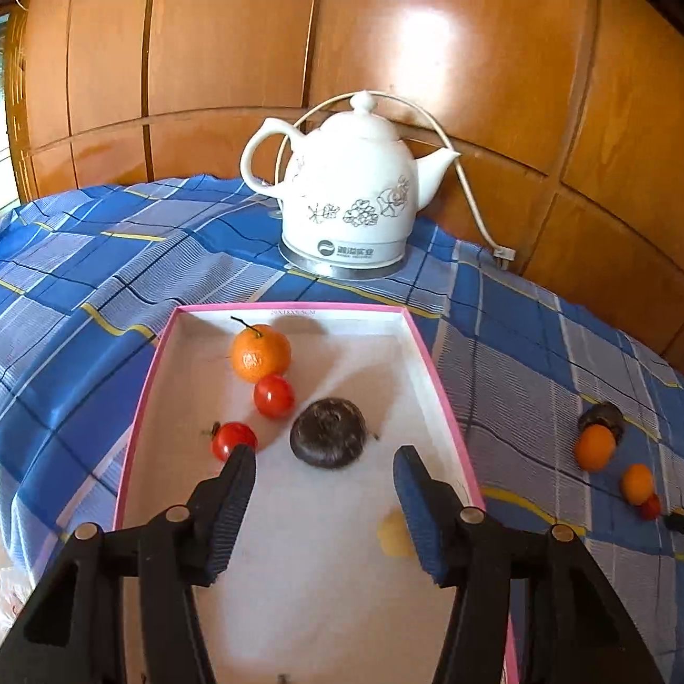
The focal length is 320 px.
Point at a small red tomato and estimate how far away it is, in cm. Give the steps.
Pixel: (274, 400)
Edges: (258, 382), (289, 413)
Size in pixels = √((289 − 258)² + (413 − 382)²) = 44 px
Actual size ≈ 2.7 cm
Depth = focal length × actual size / size in pixels = 320 × 2.7 / 44 = 19.6 cm
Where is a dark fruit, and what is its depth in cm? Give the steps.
Pixel: (330, 433)
Edges: (294, 421), (364, 444)
Size in pixels = √((364 − 294)² + (444 − 421)²) = 74 px
Actual size ≈ 4.1 cm
Depth = focal length × actual size / size in pixels = 320 × 4.1 / 74 = 17.7 cm
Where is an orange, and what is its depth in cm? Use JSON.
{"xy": [595, 445], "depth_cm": 18.5}
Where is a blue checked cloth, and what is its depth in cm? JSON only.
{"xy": [46, 326], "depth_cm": 24.9}
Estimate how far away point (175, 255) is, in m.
0.318
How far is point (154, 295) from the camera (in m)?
0.287
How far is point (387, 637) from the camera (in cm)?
11.9
